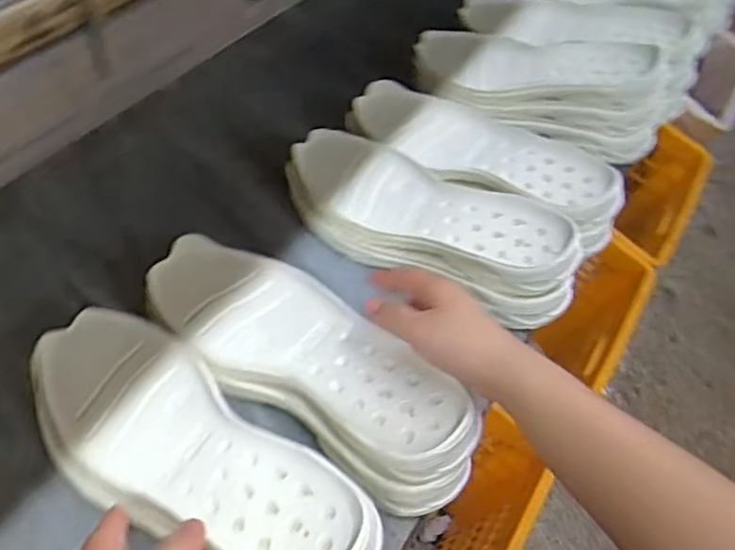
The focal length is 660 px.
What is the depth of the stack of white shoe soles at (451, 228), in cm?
65.9
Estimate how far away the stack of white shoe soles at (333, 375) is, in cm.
53.5
